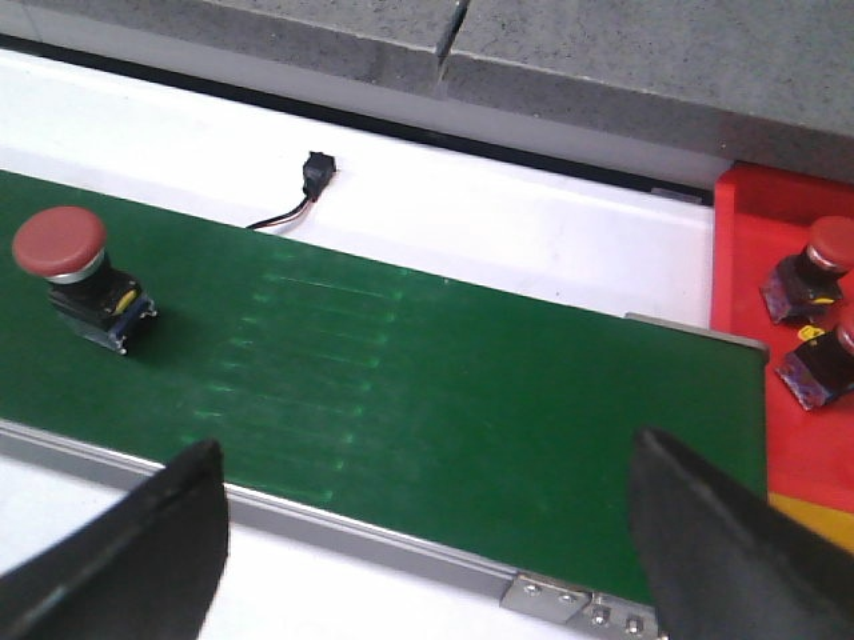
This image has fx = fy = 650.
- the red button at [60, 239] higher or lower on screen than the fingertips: higher
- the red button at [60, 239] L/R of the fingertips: left
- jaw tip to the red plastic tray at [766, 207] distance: 17.7 inches
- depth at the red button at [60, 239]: 11.1 inches
